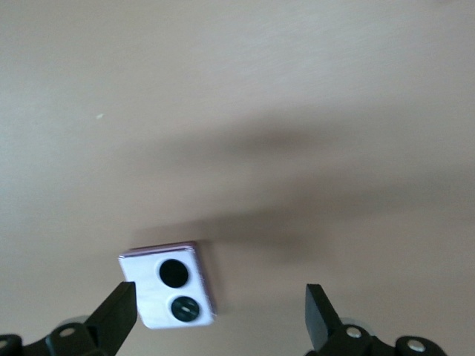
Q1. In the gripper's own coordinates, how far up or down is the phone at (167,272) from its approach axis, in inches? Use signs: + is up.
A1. -1.3

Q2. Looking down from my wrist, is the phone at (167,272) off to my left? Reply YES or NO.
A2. YES

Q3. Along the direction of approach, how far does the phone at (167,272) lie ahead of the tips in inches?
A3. 4.1

